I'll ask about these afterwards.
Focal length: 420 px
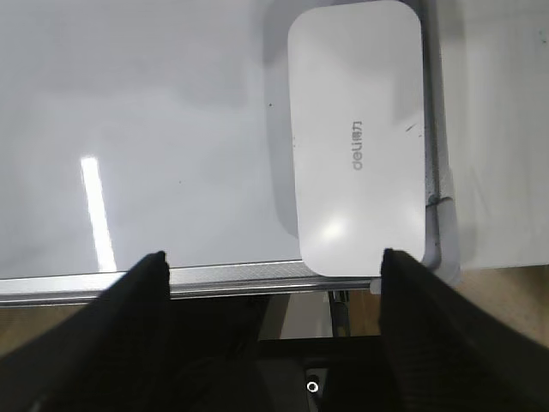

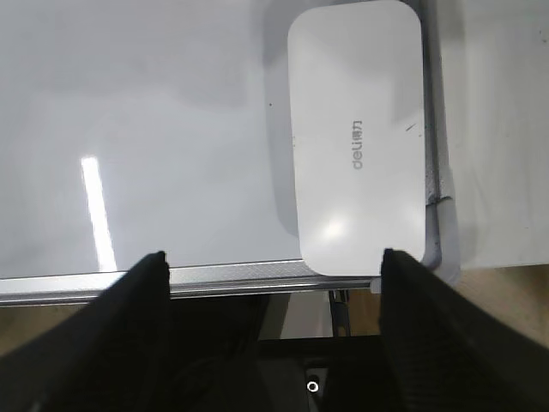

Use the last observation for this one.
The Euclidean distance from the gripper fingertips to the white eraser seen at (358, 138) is 10.9 centimeters.
